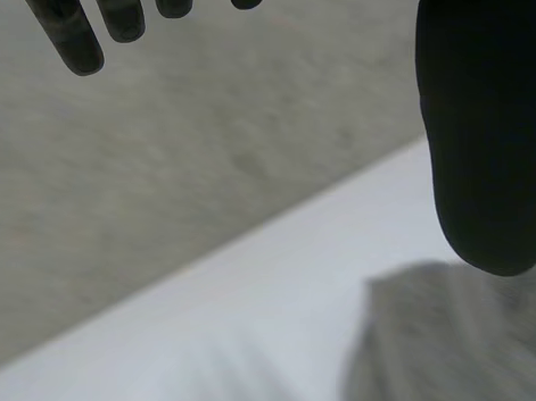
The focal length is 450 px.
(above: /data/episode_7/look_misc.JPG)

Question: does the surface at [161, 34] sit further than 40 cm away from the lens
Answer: yes

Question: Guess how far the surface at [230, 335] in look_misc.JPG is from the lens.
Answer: roughly 48.4 cm

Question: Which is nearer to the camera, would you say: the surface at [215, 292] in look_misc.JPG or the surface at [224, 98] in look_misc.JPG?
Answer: the surface at [215, 292] in look_misc.JPG

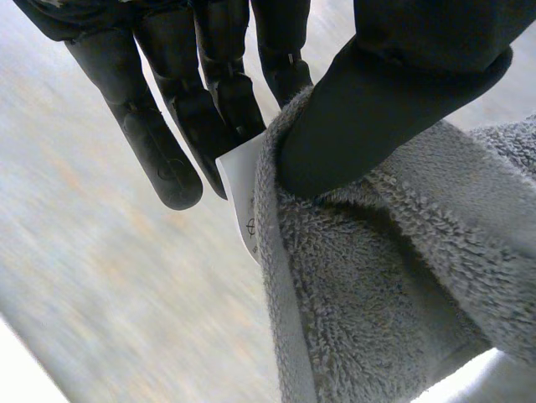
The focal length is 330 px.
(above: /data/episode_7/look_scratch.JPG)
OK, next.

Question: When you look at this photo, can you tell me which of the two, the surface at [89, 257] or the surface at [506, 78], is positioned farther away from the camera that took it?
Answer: the surface at [506, 78]

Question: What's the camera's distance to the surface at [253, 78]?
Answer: roughly 65.7 cm

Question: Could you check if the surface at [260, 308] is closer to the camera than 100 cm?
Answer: yes

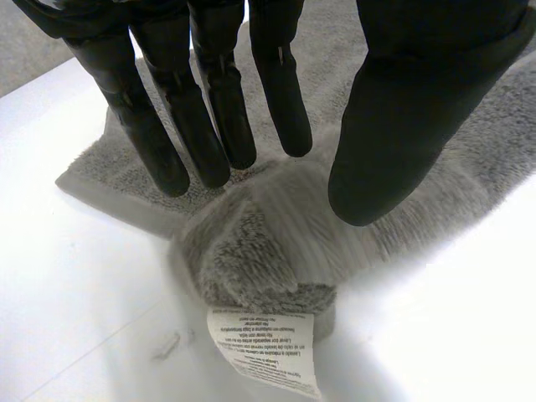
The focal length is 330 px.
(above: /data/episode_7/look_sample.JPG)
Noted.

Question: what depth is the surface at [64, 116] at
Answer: roughly 43.1 cm

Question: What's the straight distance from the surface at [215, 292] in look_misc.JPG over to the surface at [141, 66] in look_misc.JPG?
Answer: roughly 33.2 cm

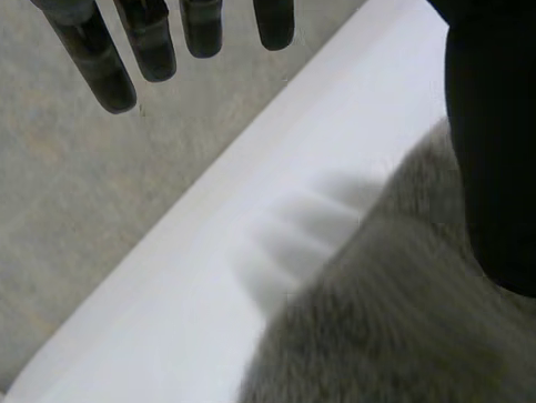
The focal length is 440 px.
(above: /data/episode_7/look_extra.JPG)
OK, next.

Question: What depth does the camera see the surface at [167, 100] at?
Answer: roughly 52.7 cm

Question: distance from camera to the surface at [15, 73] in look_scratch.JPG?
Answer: roughly 60.4 cm

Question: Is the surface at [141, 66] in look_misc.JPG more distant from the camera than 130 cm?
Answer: no

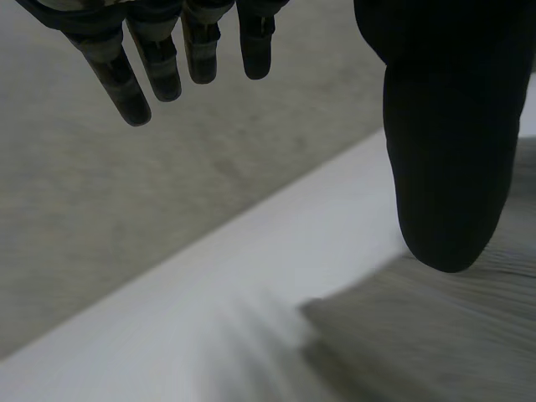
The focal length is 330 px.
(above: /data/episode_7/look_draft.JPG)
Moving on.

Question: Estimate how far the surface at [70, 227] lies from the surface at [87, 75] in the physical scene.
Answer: roughly 26.8 cm

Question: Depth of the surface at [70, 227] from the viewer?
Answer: roughly 57.7 cm

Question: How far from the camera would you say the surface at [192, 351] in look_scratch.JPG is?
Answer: roughly 56.9 cm

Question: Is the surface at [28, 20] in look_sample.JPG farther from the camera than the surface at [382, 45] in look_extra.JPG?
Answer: yes

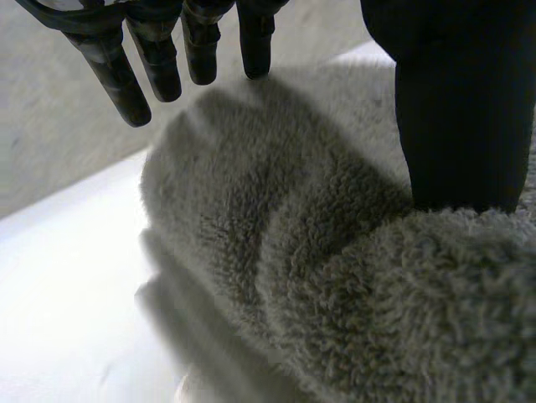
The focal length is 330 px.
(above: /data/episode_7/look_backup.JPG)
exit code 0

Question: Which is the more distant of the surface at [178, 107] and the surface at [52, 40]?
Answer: the surface at [178, 107]

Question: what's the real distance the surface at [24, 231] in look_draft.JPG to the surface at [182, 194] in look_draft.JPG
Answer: roughly 27.1 cm

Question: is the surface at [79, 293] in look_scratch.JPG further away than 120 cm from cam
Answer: no

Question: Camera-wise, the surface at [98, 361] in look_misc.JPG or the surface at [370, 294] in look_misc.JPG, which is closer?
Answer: the surface at [370, 294] in look_misc.JPG

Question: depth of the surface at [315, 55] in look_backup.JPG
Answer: roughly 76.5 cm

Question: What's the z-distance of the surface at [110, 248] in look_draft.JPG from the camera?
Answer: roughly 60.7 cm

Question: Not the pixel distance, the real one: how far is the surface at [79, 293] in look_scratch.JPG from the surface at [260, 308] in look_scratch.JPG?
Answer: roughly 31.4 cm

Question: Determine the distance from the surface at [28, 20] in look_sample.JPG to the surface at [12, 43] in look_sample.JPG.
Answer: roughly 4.2 cm

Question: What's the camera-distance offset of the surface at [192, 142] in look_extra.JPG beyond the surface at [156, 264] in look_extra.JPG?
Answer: roughly 10.1 cm

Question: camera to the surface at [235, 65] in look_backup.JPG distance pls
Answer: roughly 67.7 cm

